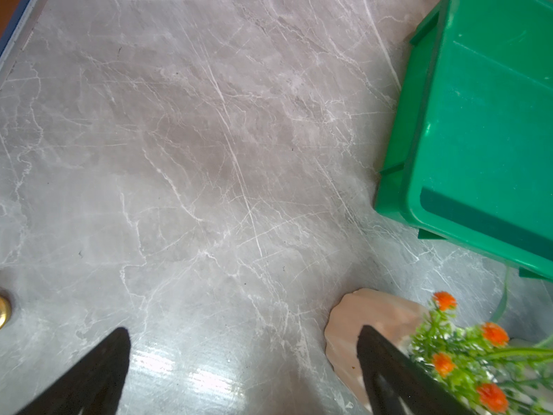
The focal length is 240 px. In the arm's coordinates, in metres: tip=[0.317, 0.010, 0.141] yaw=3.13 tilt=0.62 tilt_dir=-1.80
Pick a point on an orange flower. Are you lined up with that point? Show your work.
Orange flower: at (494, 398)
Where the gripper would land if lowered straight down: (225, 284)
Gap right in the picture ≈ 0.093 m
Gap up in the picture ≈ -0.019 m
Picture right, in the arm's axes = (cos(yaw), sin(yaw)) = (cos(3.13), sin(3.13)) = (-1.000, 0.012)
Picture up, in the arm's axes = (-sin(yaw), cos(yaw)) = (-0.012, -1.000)
Move = gap right * picture right + gap up * picture up = 0.093 * (-1.000, 0.012) + (-0.019) * (-0.012, -1.000) = (-0.093, 0.020) m
Goal = tip + move = (0.317, 0.010) + (-0.093, 0.020) = (0.224, 0.030) m
Length of the move = sqrt((-0.093)^2 + 0.020^2) = 0.095 m
Lined up (within 0.02 m)? 0.095 >= 0.02, so no
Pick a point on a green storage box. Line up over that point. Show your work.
Green storage box: at (484, 174)
Where the gripper would land if lowered straight down: (225, 284)
Gap right in the picture ≈ 0.293 m
Gap up in the picture ≈ 0.107 m
Picture right, in the arm's axes = (cos(yaw), sin(yaw)) = (cos(3.13), sin(3.13)) = (-1.000, 0.012)
Picture up, in the arm's axes = (-sin(yaw), cos(yaw)) = (-0.012, -1.000)
Move = gap right * picture right + gap up * picture up = 0.293 * (-1.000, 0.012) + 0.107 * (-0.012, -1.000) = (-0.294, -0.103) m
Goal = tip + move = (0.317, 0.010) + (-0.294, -0.103) = (0.023, -0.093) m
Length of the move = sqrt((-0.294)^2 + (-0.103)^2) = 0.312 m
Lined up to begin with (within 0.02 m)? 0.312 >= 0.02, so no
